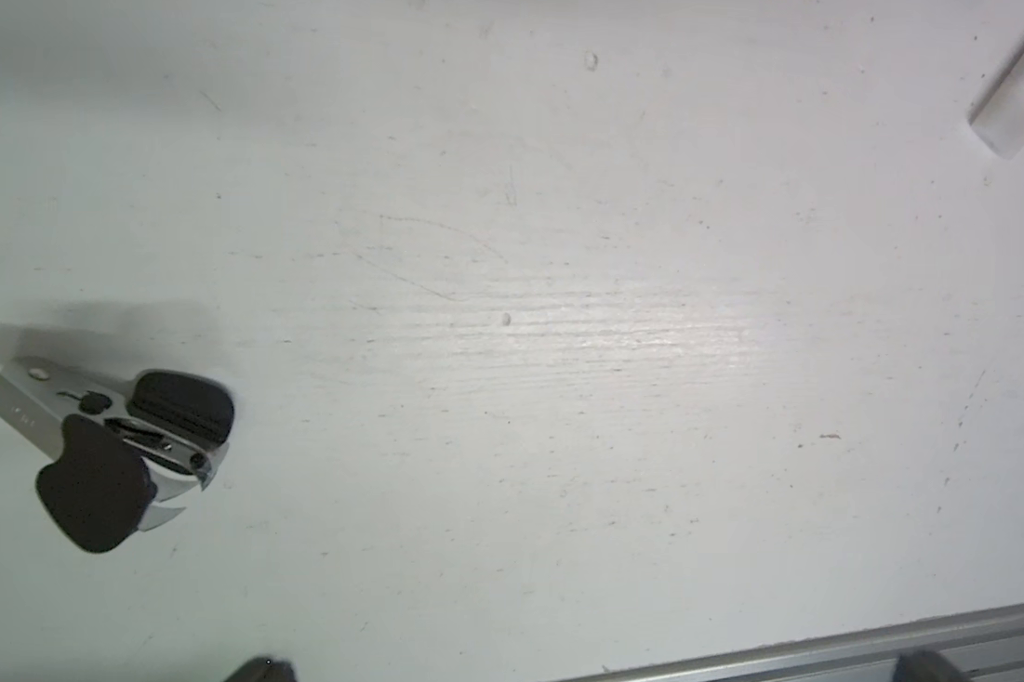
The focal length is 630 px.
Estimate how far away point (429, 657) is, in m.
0.252
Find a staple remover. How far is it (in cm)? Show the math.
Location: (101, 454)
Edge pixels: (95, 551), (111, 384)
Size in pixels = √((111 - 95)² + (551 - 384)²) = 168 px
Real size ≈ 4.4 cm
Depth = focal length · real size / size in pixels = 630 · 4.4 / 168 = 16.5 cm
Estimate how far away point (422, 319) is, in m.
0.192
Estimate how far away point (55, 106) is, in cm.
14.7
